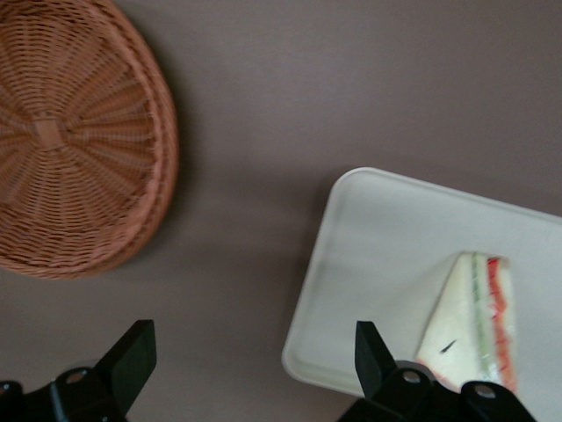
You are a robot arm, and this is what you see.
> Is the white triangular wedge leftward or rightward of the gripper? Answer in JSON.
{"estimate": "right"}
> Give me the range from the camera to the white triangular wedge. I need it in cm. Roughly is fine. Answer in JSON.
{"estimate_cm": 36}
